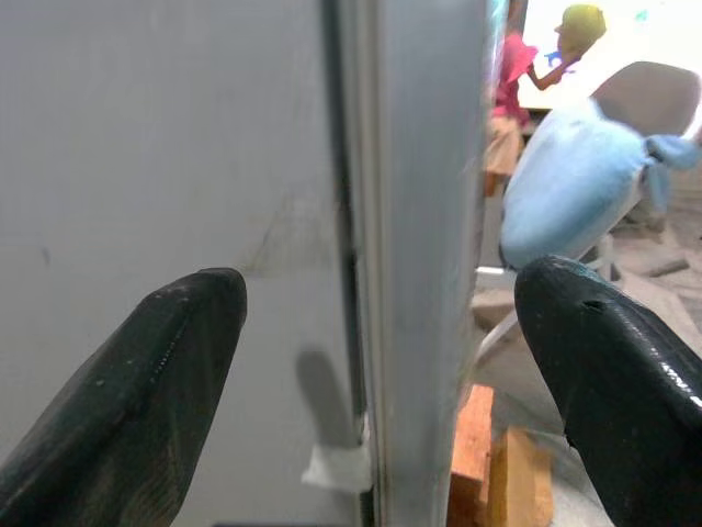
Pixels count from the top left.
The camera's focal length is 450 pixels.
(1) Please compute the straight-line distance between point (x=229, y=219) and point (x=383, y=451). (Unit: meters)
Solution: 0.151 m
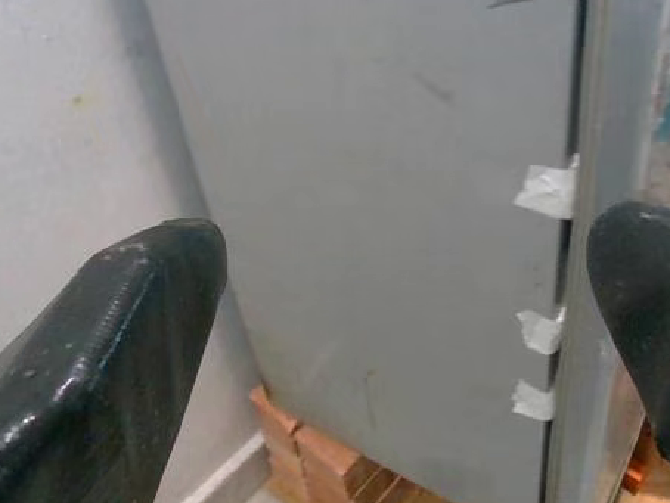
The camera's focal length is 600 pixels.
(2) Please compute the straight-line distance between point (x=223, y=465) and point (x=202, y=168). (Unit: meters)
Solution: 0.518 m
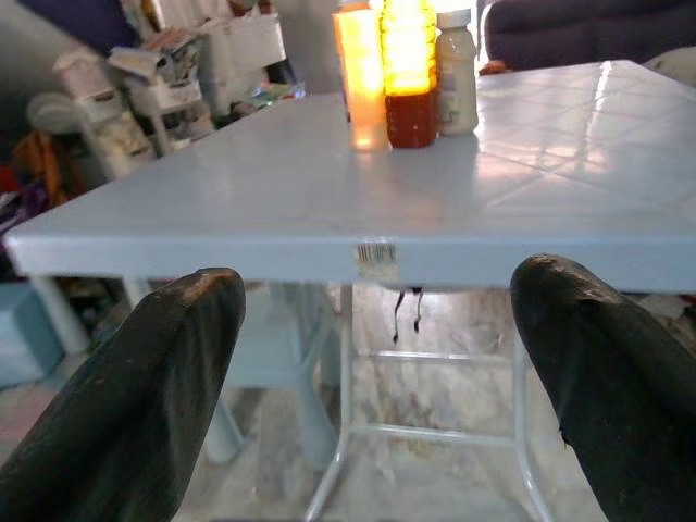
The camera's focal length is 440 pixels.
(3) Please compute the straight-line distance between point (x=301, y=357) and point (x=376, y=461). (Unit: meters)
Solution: 0.326 m
